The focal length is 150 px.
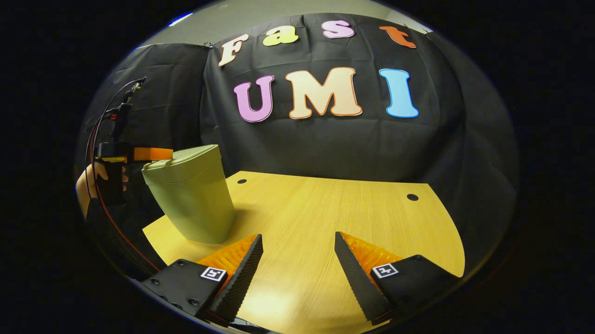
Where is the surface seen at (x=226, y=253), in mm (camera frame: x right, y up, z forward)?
(-56, -67, 104)

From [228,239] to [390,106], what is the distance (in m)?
0.833

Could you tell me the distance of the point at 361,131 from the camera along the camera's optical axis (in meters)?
0.600

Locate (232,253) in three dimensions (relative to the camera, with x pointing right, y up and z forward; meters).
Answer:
(-0.051, -0.067, 0.106)

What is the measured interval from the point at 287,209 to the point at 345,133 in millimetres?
455

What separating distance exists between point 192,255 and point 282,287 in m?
0.284

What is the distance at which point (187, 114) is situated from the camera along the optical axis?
2.612 feet

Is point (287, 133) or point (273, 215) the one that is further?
point (287, 133)

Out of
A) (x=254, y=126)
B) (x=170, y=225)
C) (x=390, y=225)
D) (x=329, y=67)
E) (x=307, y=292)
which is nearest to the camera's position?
(x=307, y=292)

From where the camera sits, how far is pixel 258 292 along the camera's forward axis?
0.756ft

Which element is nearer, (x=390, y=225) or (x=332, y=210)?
(x=390, y=225)

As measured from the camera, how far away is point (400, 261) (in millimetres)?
69

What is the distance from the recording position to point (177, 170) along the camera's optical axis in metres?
0.252

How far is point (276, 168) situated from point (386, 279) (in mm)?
839

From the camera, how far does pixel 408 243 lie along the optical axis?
0.945 feet

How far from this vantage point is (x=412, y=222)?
13.94 inches

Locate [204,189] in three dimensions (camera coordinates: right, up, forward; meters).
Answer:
(-0.210, -0.021, 0.314)

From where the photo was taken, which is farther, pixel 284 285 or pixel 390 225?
pixel 390 225

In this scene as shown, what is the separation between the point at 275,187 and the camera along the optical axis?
70.4 centimetres

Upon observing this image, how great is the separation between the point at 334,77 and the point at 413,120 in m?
0.419

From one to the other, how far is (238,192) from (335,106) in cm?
63.1

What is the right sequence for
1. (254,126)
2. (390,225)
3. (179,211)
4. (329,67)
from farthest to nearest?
(254,126)
(329,67)
(390,225)
(179,211)
